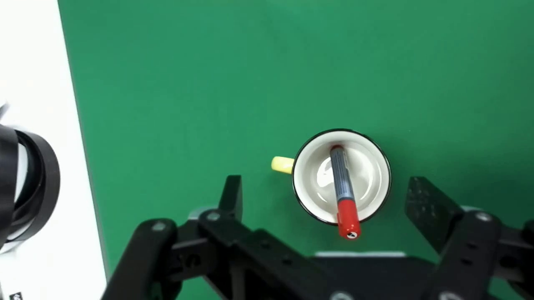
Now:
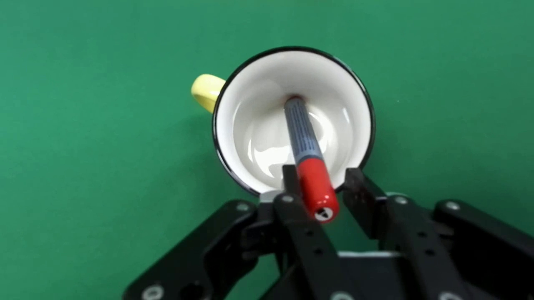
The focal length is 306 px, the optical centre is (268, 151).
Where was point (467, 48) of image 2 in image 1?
[455, 77]
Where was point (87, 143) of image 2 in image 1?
[209, 201]
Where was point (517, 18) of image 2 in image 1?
[491, 44]
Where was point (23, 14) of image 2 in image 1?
[148, 126]
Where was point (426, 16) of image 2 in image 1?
[418, 61]
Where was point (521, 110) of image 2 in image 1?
[507, 115]
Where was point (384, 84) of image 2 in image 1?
[396, 119]
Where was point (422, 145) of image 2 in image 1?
[434, 158]
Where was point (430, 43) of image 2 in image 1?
[425, 81]
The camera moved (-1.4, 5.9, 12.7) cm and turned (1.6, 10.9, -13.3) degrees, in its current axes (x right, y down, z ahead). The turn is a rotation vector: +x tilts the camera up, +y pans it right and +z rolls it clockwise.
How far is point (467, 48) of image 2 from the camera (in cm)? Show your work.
Match in image 1: (455, 77)
Lens distortion: small
Without the rotation = (455, 77) rotated by (-1.6, -10.9, 13.3) degrees = (392, 127)
Disparity in y = 127 − 48 = 79 px
Pixels from centre = 127 − 151 = -24 px
Depth = (focal length × move down − pixels from centre × move ahead) ÷ disparity = (306 × 5.9 − (-24) × 12.7) ÷ 79 = (1805.4 − (-304.8)) ÷ 79 = 2110.2 ÷ 79 = 26.7 cm
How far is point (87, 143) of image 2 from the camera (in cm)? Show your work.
Match in image 1: (209, 201)
Lens distortion: small
Without the rotation = (209, 201) rotated by (-1.6, -10.9, 13.3) degrees = (134, 190)
Disparity in x = 134 − 87 = 47 px
Pixels from centre = 134 − 268 = -134 px
Depth = (focal length × move right − pixels from centre × move ahead) ÷ disparity = (306 × (-1.4) − (-134) × 12.7) ÷ 47 = (-428.4 − (-1701.8)) ÷ 47 = 1273.4 ÷ 47 = 27.1 cm
